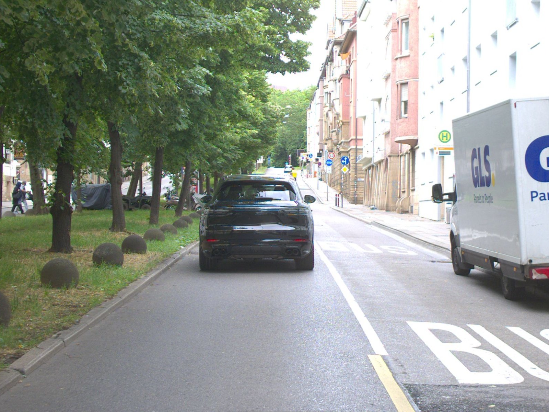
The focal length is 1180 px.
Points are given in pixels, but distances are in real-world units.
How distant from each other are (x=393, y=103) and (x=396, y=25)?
4587mm

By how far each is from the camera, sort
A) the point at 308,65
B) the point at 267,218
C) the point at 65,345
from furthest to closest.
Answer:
the point at 308,65 → the point at 267,218 → the point at 65,345

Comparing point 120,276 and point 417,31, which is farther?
point 417,31

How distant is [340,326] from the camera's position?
42.8 feet

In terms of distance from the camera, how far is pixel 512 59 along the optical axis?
34.4 meters

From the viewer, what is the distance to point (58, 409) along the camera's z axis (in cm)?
802

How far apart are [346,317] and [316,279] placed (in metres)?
5.31

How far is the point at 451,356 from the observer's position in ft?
36.3

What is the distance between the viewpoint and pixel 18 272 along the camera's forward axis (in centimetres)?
1527

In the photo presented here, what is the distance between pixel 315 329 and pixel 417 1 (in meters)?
47.8

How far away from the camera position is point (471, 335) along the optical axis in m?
12.7

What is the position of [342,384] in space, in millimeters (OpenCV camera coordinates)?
(540, 1406, 9315)

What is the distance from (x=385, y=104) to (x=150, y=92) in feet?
180

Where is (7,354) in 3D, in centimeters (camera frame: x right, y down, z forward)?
(-221, 122, 977)

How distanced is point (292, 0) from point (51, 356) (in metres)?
25.3

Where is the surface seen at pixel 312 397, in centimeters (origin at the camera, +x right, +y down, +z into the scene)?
(28, 141, 872)

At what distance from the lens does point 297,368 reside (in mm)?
10070

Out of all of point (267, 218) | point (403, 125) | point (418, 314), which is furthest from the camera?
point (403, 125)

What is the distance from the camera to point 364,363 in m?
10.5

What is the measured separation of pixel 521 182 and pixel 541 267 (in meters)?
1.17

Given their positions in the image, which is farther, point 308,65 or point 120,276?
point 308,65

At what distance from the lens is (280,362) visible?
10.5m
